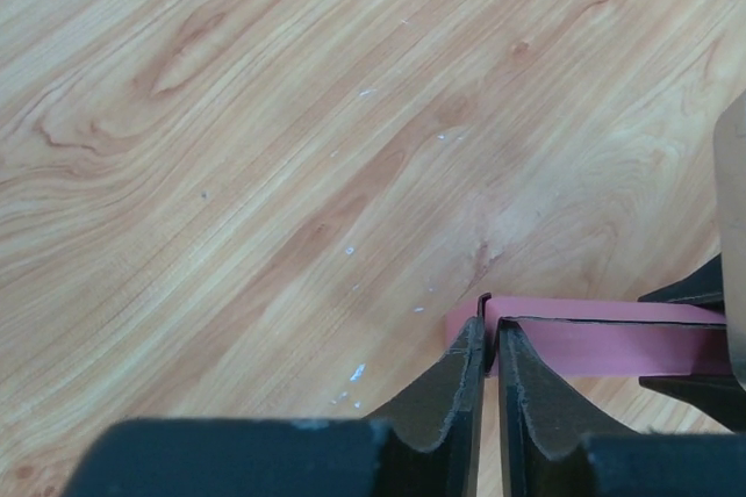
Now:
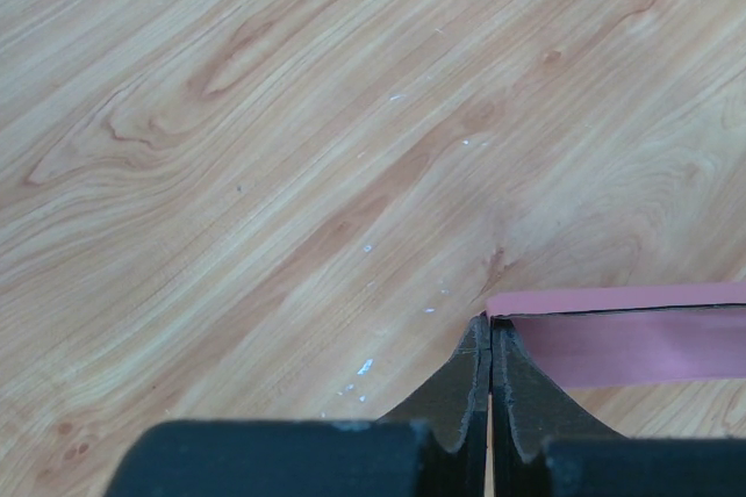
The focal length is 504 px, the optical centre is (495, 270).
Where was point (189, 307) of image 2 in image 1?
[160, 326]
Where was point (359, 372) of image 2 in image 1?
[352, 378]
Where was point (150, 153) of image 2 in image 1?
[96, 161]
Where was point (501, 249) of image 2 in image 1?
[485, 242]
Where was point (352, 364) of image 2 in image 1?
[344, 370]
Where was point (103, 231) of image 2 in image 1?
[48, 250]
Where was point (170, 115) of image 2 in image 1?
[115, 117]
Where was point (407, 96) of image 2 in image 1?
[377, 91]
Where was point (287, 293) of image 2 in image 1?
[268, 303]
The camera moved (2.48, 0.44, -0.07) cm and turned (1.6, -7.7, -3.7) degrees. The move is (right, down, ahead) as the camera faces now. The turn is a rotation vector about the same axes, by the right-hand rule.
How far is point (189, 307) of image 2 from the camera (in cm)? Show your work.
In image 1: (160, 326)
Lens distortion: small
Without the rotation = (160, 326) rotated by (-1.6, 7.7, 3.7) degrees = (246, 317)
Disparity in x = 246 − 189 = 57 px
Pixels from centre = 246 − 495 = -249 px
Depth = (focal length × move right − pixels from centre × move ahead) ÷ disparity = (504 × 2.48 − (-249) × (-0.07)) ÷ 57 = (1249.92 − 17.43) ÷ 57 = 1232.49 ÷ 57 = 21.6 cm
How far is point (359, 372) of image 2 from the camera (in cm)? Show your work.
In image 1: (352, 378)
Lens distortion: small
Without the rotation = (352, 378) rotated by (-1.6, 7.7, 3.7) degrees = (415, 382)
Disparity in x = 415 − 359 = 56 px
Pixels from centre = 415 − 495 = -80 px
Depth = (focal length × move right − pixels from centre × move ahead) ÷ disparity = (504 × 2.48 − (-80) × (-0.07)) ÷ 56 = (1249.92 − 5.6) ÷ 56 = 1244.32 ÷ 56 = 22.2 cm
